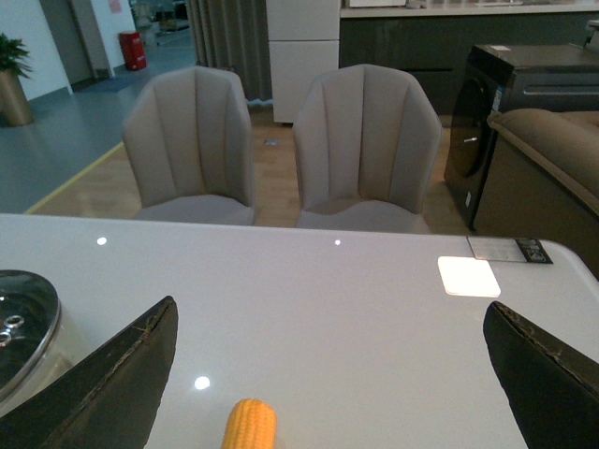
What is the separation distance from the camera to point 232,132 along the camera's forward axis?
1181mm

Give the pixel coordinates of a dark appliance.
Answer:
[510, 104]

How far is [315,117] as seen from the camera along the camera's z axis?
1.106 meters

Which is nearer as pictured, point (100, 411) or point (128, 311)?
point (100, 411)

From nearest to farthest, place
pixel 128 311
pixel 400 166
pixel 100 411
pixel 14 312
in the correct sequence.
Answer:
1. pixel 100 411
2. pixel 14 312
3. pixel 128 311
4. pixel 400 166

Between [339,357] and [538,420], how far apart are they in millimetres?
445

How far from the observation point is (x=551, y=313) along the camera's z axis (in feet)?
1.863

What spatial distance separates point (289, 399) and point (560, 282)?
501 millimetres

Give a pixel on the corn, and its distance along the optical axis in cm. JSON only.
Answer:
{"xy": [250, 426], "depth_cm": 36.6}

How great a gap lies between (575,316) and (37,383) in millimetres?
694

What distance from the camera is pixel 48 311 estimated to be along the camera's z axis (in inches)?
15.55

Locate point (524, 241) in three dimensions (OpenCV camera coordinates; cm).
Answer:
(43.4, 2.5, 71.5)

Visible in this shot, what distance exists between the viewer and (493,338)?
9.6cm

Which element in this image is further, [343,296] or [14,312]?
[343,296]

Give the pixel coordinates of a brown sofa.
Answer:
(552,151)

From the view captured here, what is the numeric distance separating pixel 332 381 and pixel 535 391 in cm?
42.3

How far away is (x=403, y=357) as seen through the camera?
19.83 inches

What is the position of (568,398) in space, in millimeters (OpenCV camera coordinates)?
(53, 33, 73)

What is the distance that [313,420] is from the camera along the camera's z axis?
16.74 inches

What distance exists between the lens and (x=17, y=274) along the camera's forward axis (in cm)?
43.2
